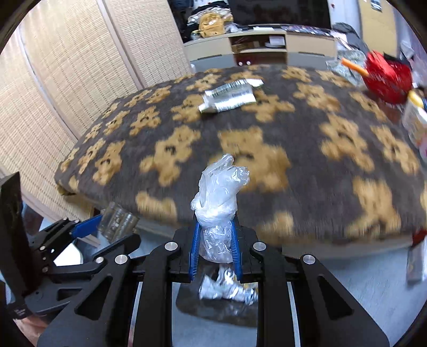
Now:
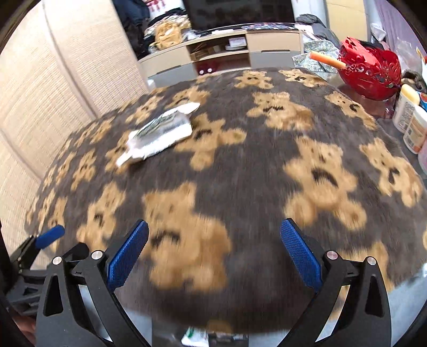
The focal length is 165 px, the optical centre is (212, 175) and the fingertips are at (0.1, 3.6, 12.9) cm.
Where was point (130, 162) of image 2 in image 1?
[207, 111]
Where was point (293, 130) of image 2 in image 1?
[325, 109]
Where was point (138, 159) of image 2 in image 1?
[214, 110]
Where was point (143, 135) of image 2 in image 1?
[217, 95]
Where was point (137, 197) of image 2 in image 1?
[213, 135]
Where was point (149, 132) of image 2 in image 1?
[222, 94]
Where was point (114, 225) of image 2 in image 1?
[189, 152]
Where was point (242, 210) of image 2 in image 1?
[295, 146]
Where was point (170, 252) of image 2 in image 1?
[245, 165]
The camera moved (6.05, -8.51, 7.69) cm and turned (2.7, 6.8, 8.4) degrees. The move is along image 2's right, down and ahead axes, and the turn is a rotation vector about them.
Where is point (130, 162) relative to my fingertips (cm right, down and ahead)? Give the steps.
Match in image 1: (207, 111)
Lens distortion: too large to triangulate
Depth by eye ~ 24.1 cm
Right of the camera ~ -13.3 cm
Down from the camera ~ -2.1 cm
Offset = (right, down, depth) - fingertips = (-13.3, -2.1, 24.1) - (0.1, 3.6, 12.9) = (-13.4, -5.7, 11.2) cm
Between the fingers? no
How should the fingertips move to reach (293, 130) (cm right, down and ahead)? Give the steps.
Match in image 1: (325, 109)
Lens distortion: too large to triangulate
Depth by eye ~ 20.9 cm
Right of the camera ~ 11.6 cm
Down from the camera ~ -6.4 cm
Offset = (right, down, depth) - fingertips = (11.6, -6.4, 20.9) - (0.1, 3.6, 12.9) = (11.5, -10.0, 8.0) cm
Between the fingers? no
